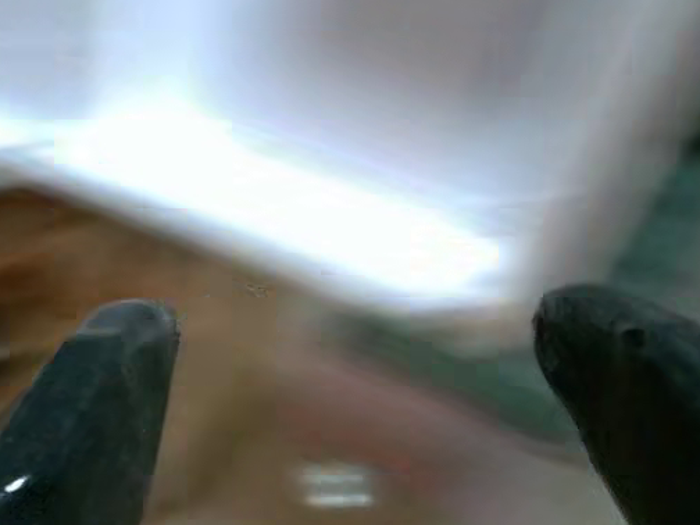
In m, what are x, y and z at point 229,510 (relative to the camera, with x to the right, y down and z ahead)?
(-0.190, 0.390, 0.871)

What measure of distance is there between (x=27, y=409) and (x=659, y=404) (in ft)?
0.246

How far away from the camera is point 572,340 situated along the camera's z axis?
3.49 inches

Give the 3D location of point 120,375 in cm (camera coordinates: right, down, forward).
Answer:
(-2.9, 1.4, 6.9)

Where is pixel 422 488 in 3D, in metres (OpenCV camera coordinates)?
(0.114, 0.358, 0.894)

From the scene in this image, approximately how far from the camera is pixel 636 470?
0.255 feet

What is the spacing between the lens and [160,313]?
93mm

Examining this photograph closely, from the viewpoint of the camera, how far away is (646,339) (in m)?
0.075

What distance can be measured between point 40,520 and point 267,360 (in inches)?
32.57

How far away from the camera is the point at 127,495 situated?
73 mm

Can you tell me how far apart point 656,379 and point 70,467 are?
0.069 meters

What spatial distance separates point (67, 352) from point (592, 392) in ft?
0.245

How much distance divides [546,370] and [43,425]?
8.0cm

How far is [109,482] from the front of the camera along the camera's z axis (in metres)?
0.067

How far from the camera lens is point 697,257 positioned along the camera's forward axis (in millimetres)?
925

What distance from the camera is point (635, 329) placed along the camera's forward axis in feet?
0.254

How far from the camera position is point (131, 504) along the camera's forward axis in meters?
0.076

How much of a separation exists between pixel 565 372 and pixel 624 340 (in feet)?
0.058
